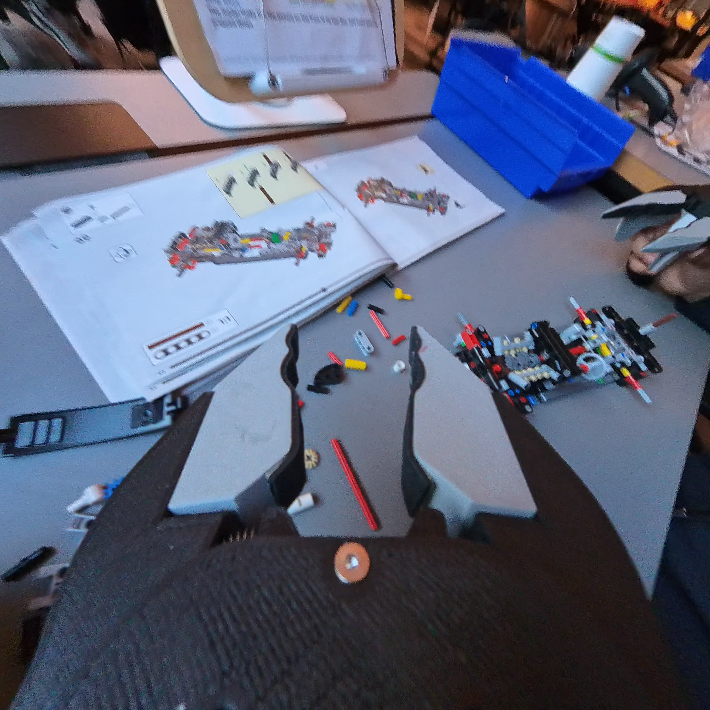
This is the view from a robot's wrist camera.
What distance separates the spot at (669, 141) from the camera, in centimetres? 63.6 centimetres
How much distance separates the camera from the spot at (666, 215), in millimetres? 376 millimetres
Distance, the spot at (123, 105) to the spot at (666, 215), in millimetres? 673 millimetres
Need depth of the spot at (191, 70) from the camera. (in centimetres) 27.3 centimetres
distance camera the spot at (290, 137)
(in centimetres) 40.8 centimetres
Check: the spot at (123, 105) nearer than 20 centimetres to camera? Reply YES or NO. NO
